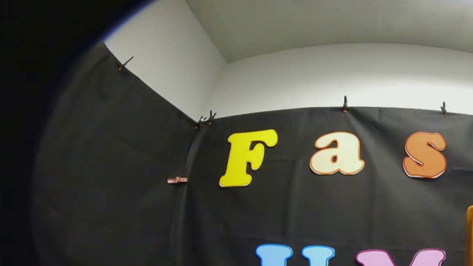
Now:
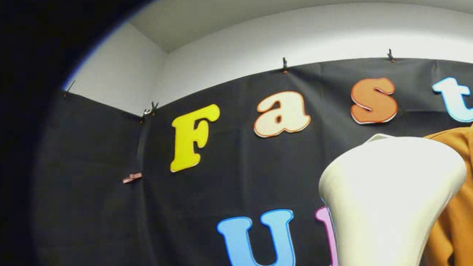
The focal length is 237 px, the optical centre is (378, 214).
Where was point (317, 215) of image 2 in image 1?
[358, 257]
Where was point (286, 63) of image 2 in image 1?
[346, 102]
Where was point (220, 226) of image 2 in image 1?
[260, 249]
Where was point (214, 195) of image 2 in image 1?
[259, 218]
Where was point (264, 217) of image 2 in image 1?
[305, 250]
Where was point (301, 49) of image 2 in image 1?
[361, 89]
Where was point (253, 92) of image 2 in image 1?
[312, 126]
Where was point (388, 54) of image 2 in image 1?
[442, 107]
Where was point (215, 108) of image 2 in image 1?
[273, 133]
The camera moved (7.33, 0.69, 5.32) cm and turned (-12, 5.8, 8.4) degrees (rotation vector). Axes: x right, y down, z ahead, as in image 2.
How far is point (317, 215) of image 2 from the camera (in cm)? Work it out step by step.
In image 1: (358, 257)
Lens distortion: too large to triangulate
Depth by eye: about 87.5 cm
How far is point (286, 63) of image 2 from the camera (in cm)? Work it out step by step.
In image 1: (346, 102)
Lens distortion: too large to triangulate
Depth by eye: about 85.4 cm
